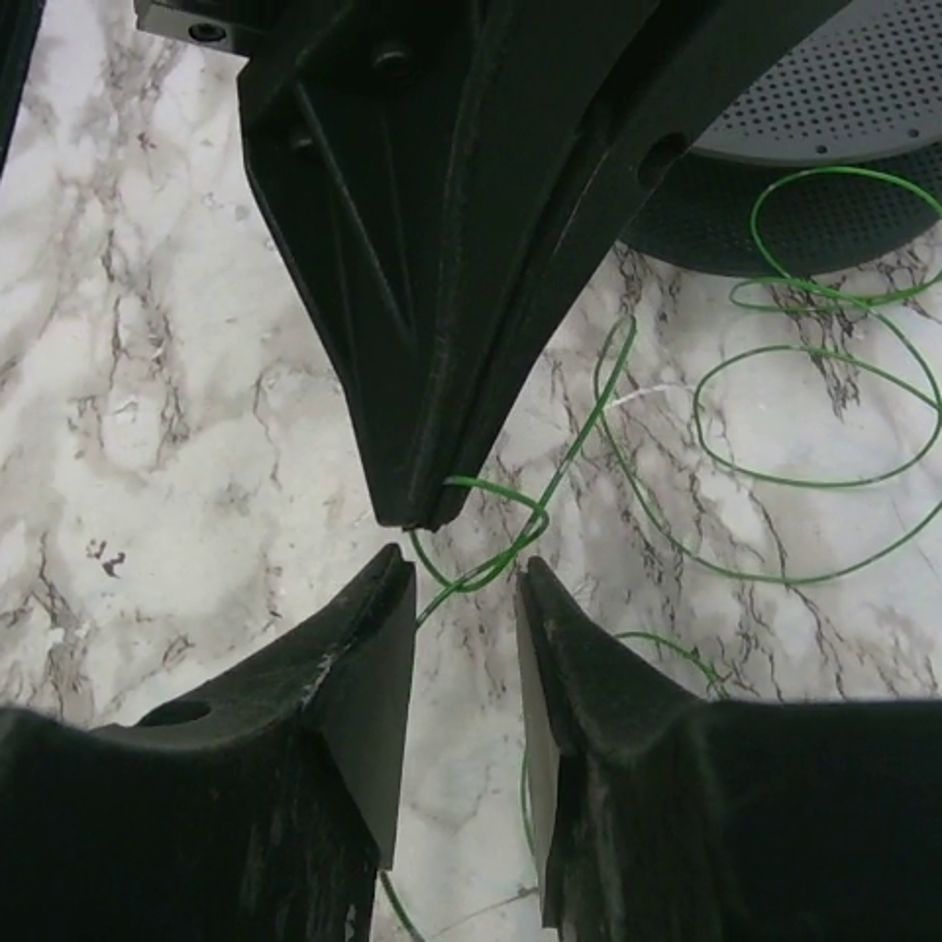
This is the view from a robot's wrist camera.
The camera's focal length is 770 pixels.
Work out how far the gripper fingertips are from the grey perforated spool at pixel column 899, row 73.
24.1 centimetres
